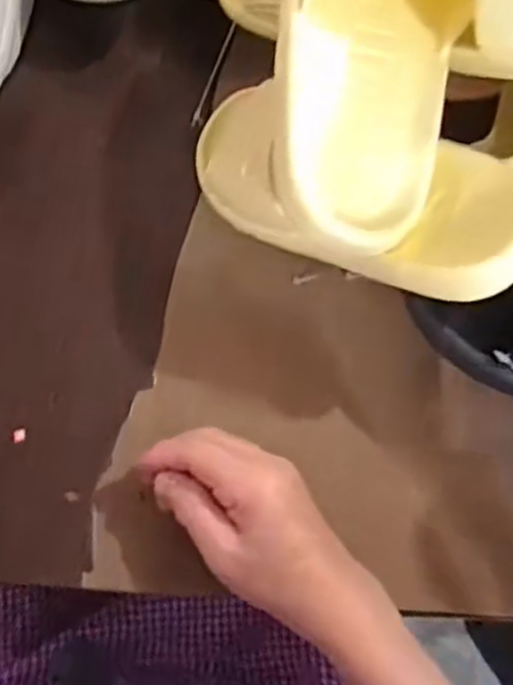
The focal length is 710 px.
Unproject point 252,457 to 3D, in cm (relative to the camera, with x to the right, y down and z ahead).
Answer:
(-0.3, 6.1, 38.6)

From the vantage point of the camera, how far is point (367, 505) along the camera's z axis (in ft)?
1.417

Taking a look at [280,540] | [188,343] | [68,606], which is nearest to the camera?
[280,540]

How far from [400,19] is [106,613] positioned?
51.5 cm

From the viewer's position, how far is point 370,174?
0.380 m

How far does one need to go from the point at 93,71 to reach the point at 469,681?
3.556 feet

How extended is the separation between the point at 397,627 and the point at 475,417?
0.459 ft

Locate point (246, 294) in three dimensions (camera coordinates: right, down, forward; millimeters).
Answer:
(-7, -33, 471)

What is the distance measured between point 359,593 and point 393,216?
193 millimetres

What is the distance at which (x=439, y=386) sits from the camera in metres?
0.460

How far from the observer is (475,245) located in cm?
37.1

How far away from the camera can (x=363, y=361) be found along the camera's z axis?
46.0 cm

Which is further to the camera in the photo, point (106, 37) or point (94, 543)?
point (106, 37)

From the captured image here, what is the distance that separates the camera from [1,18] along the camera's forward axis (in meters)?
0.485

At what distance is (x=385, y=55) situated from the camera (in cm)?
39.0

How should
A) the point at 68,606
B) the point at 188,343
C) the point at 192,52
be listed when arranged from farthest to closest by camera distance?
the point at 68,606 → the point at 192,52 → the point at 188,343

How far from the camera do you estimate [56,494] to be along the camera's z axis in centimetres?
42.8

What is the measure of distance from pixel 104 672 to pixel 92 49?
48.9 centimetres

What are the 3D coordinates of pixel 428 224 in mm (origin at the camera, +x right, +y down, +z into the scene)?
(93, -65, 393)

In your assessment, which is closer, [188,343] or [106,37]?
[188,343]

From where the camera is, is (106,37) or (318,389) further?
(106,37)

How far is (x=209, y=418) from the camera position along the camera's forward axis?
44.5cm

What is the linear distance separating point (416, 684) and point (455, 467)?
0.420 feet
